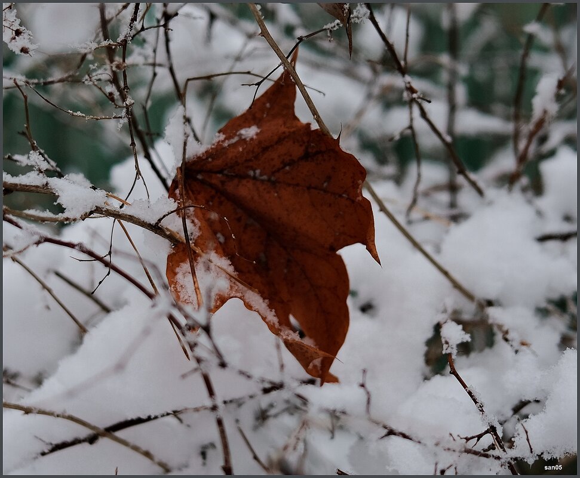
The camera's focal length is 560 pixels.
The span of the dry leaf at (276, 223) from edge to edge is 11.2 centimeters.
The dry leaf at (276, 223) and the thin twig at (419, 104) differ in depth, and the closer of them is the dry leaf.
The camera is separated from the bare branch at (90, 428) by 21.9 centimeters.
